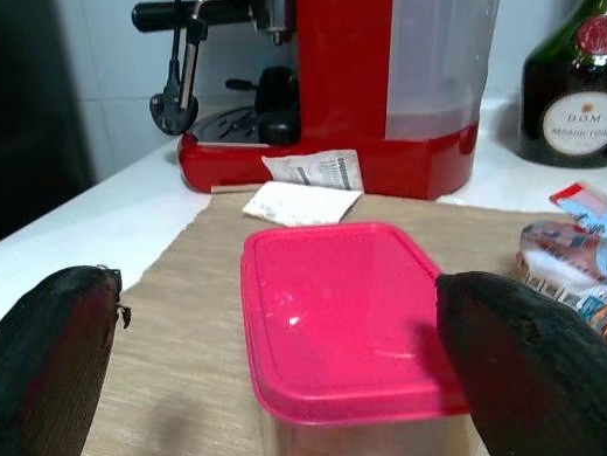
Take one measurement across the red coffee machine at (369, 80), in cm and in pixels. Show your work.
Actual span ≈ 27.2 cm
Endpoints: (168, 80), (485, 80)
Span in the image = 485 − 168 = 317 px
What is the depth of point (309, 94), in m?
0.358
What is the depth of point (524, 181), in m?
0.396
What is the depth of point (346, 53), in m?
0.335
